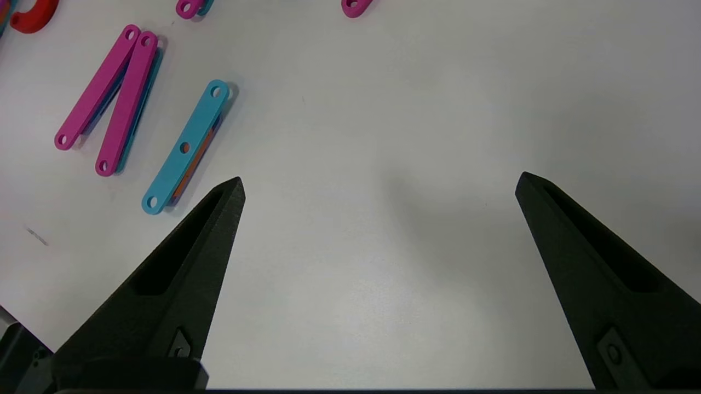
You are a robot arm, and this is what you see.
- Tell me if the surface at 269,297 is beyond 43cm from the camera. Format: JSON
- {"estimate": false}
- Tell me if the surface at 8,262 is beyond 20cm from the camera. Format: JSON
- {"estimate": true}
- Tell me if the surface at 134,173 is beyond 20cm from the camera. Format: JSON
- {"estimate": true}
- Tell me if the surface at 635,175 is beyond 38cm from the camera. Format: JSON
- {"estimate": false}
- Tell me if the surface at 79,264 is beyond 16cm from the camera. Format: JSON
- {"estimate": true}
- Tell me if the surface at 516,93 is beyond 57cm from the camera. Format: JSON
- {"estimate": false}
